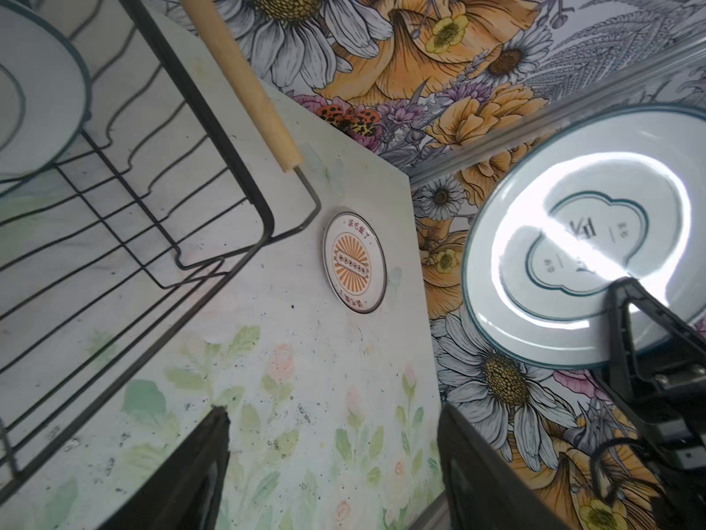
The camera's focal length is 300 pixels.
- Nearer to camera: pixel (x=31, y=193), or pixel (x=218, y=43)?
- Going with pixel (x=218, y=43).
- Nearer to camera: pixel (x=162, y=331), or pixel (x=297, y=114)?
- Going with pixel (x=162, y=331).
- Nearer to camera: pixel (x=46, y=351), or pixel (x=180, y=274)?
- Going with pixel (x=46, y=351).
